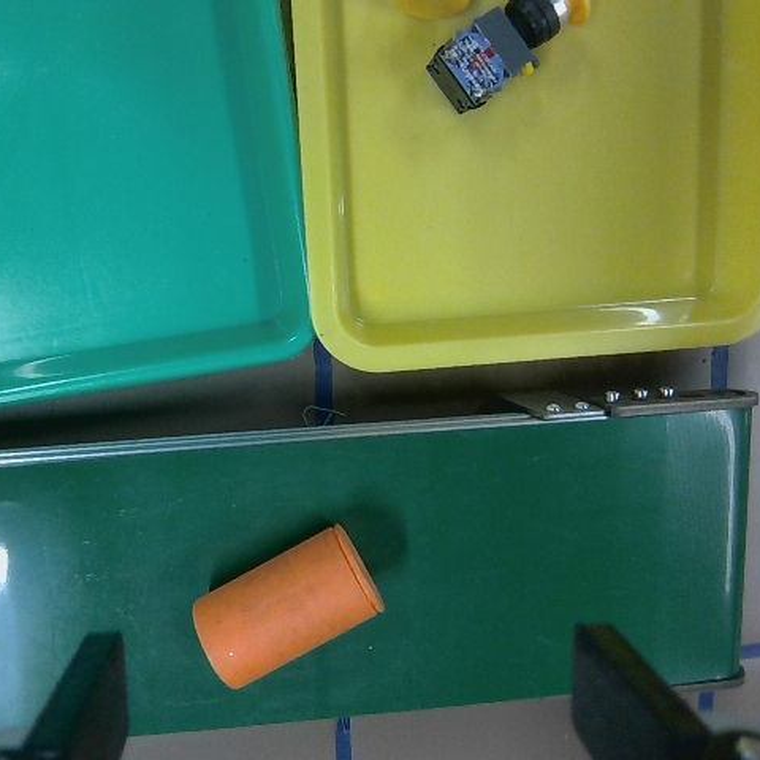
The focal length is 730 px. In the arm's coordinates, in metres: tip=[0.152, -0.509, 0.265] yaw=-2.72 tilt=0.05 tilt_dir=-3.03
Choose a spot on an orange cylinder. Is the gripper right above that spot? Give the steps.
Orange cylinder: pixel (312, 592)
Spot straight below the gripper: (294, 455)
Offset right in the picture ≈ 0.006 m
Offset up in the picture ≈ -0.060 m
Picture right, in the arm's axes = (cos(yaw), sin(yaw)) = (cos(-2.72), sin(-2.72)) = (-0.912, -0.409)
Picture up, in the arm's axes = (-sin(yaw), cos(yaw)) = (0.409, -0.912)
Move = offset right × picture right + offset up × picture up = 0.006 × (-0.912, -0.409) + (-0.060) × (0.409, -0.912) = (-0.030, 0.052) m
Target = tip + move = (0.152, -0.509) + (-0.030, 0.052) = (0.122, -0.457) m
Distance to move = √((-0.030)² + 0.052²) = 0.060 m
Lined up (within 0.02 m)? 0.060 ≥ 0.02, so no
